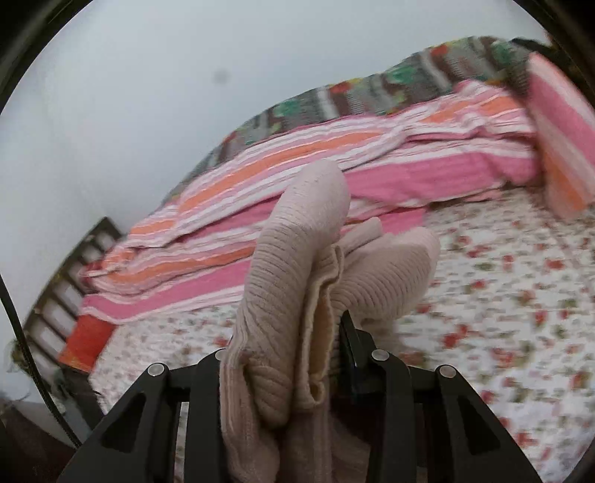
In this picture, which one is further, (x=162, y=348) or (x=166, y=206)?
(x=166, y=206)

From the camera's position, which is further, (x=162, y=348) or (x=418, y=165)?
(x=162, y=348)

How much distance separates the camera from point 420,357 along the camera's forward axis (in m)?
0.215

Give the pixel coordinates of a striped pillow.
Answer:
[565,140]

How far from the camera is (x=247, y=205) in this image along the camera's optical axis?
41.6cm

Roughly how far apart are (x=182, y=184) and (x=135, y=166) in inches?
16.01

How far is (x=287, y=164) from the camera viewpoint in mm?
389

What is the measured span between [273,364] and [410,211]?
391 mm

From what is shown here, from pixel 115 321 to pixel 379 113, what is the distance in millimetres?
1054

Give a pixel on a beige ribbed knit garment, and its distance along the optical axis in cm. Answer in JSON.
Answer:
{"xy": [298, 282], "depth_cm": 9.4}

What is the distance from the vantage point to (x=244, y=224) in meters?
0.443

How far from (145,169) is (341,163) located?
0.816m

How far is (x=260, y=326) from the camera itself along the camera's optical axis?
8.0cm

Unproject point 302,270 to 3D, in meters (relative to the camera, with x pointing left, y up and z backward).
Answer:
(0.000, -0.007, -0.097)

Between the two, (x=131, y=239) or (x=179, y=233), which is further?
(x=131, y=239)

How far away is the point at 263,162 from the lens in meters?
0.411

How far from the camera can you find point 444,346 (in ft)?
0.679

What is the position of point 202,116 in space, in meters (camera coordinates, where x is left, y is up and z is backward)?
(0.320, 0.436, -0.588)

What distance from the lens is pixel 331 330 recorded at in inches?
3.67
